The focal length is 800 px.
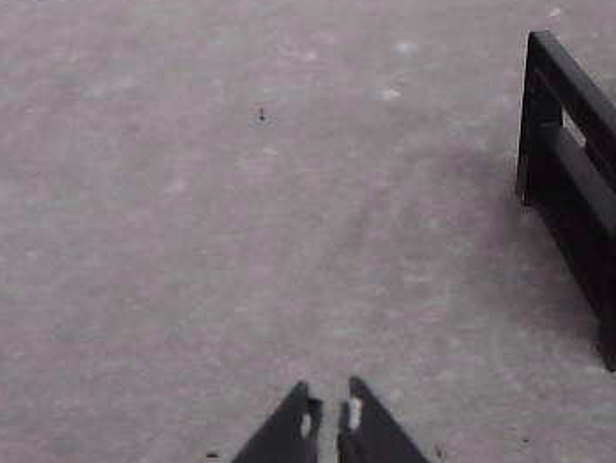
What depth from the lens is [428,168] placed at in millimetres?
406

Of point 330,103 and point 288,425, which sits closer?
point 288,425

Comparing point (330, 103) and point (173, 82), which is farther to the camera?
point (173, 82)

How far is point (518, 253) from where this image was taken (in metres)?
0.34

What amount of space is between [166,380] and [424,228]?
0.445ft

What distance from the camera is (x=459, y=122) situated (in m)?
0.44

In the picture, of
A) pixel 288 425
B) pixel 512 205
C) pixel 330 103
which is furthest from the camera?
pixel 330 103

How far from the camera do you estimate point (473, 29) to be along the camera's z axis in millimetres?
554

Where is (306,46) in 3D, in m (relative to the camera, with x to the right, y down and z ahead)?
(-0.001, -0.129, 0.557)

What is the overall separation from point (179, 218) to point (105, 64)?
0.22 metres

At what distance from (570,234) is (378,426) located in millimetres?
236

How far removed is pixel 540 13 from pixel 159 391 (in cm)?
41.3

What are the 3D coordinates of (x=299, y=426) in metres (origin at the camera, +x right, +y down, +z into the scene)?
(-0.001, 0.026, 0.107)

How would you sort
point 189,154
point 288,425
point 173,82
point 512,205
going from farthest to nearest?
1. point 173,82
2. point 189,154
3. point 512,205
4. point 288,425

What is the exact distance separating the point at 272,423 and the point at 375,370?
189mm

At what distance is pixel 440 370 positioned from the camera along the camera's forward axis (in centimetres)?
28.8

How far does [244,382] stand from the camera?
0.29 m

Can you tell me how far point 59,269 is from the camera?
360 millimetres

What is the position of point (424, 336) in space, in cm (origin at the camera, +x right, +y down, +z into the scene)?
(4.4, 4.0, 30.3)

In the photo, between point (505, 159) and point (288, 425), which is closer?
point (288, 425)

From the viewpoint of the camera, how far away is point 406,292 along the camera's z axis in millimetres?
326

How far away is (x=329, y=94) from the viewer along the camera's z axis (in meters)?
0.49

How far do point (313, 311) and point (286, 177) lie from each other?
10.7cm
